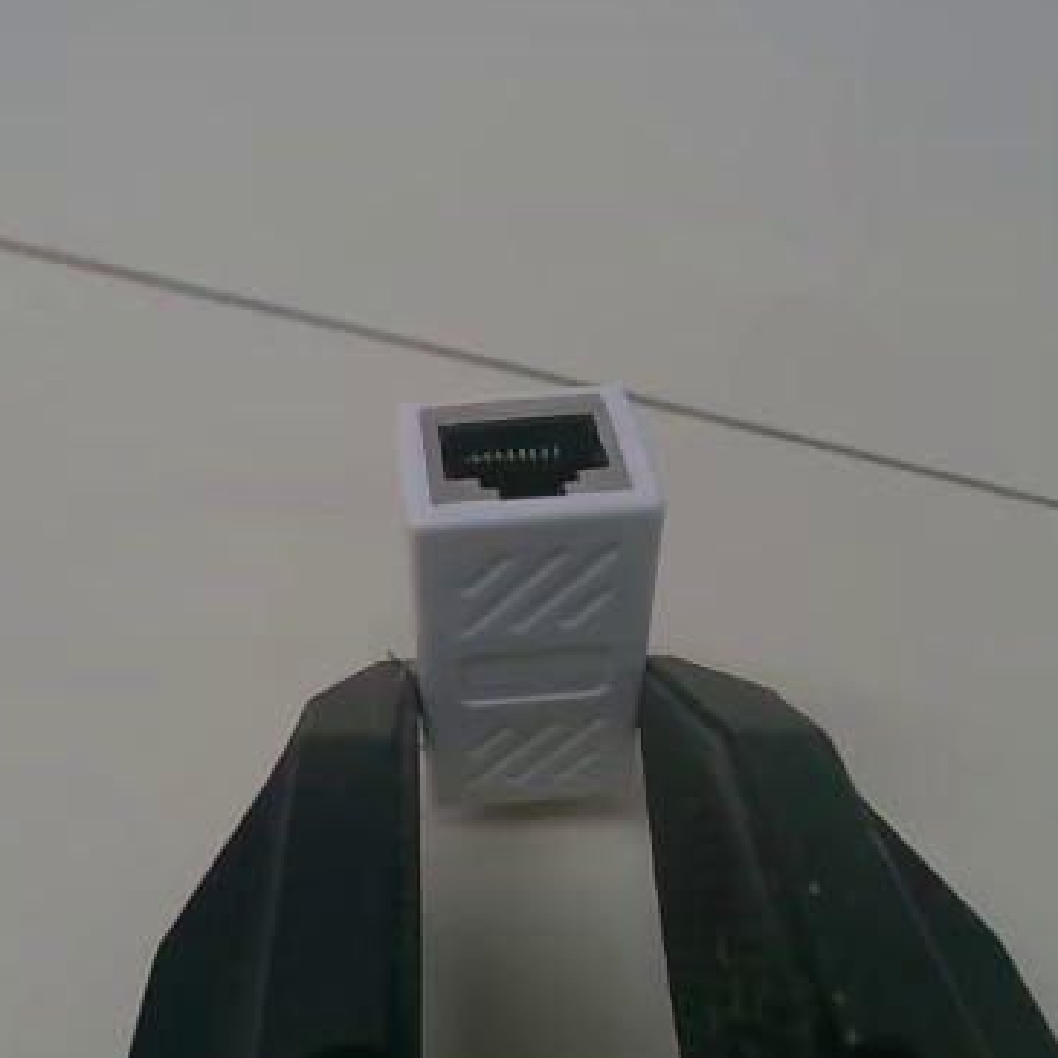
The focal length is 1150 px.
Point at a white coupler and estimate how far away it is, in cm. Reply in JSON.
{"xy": [526, 598], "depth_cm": 9.2}
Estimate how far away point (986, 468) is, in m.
0.15
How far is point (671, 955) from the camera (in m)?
0.09
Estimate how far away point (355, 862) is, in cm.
6.7
